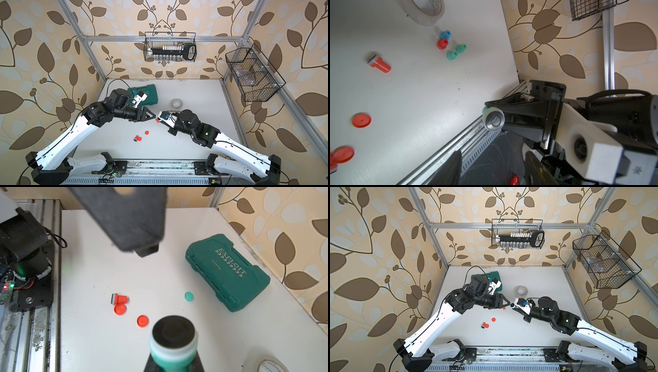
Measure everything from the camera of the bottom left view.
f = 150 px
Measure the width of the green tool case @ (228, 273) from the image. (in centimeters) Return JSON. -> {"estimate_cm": 23.8}
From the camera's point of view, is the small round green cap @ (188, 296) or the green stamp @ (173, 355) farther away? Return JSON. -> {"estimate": "small round green cap"}
